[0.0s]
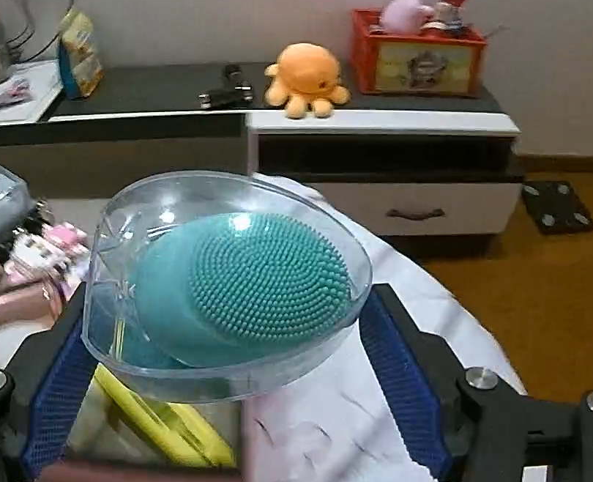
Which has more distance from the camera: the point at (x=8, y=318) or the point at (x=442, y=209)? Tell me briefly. The point at (x=442, y=209), it's more distant.
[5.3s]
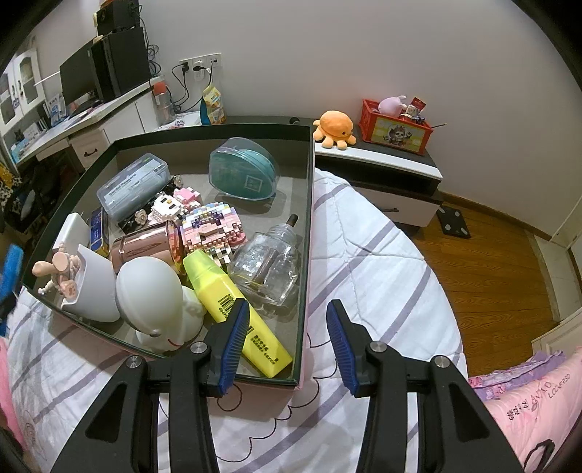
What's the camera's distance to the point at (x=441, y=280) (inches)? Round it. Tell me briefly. 37 inches.
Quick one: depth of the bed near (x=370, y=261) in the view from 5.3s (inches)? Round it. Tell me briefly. Roughly 7 inches from the viewpoint.
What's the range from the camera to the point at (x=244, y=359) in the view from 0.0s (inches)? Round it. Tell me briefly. The point at (x=244, y=359) in the view from 0.0s sits about 4 inches away.
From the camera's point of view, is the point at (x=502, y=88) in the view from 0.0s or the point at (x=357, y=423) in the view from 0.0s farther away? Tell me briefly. The point at (x=502, y=88) in the view from 0.0s lies farther out.
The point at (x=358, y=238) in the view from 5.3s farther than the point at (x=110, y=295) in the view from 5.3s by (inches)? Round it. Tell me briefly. That's about 3 inches.
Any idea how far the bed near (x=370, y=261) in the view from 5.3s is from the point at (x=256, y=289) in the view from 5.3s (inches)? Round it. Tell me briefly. approx 4 inches
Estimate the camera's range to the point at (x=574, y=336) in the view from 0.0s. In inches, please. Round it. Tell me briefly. That's 41 inches.
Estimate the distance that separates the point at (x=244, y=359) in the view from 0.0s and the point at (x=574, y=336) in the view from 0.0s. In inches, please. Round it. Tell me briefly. Around 49 inches.
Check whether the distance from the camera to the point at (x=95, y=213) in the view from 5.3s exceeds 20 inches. No
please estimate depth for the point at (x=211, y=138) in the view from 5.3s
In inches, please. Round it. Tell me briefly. Close to 9 inches.
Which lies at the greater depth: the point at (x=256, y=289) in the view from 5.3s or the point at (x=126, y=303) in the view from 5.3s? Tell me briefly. The more distant is the point at (x=256, y=289) in the view from 5.3s.
